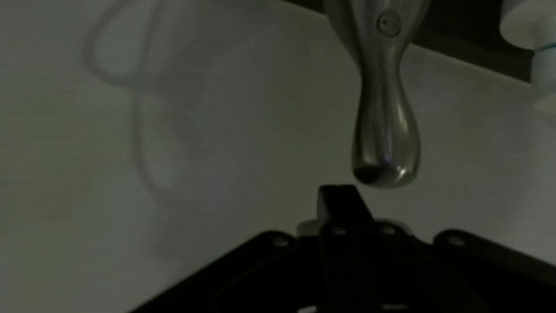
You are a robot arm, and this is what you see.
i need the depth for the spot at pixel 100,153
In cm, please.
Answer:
26.8 centimeters.
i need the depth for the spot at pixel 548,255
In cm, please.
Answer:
34.3 centimeters.
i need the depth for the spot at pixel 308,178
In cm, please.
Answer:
30.0 centimeters.
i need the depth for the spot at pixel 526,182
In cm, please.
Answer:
34.3 centimeters.
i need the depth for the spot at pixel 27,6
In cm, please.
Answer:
26.8 centimeters.
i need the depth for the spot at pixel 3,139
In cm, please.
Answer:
25.4 centimeters.
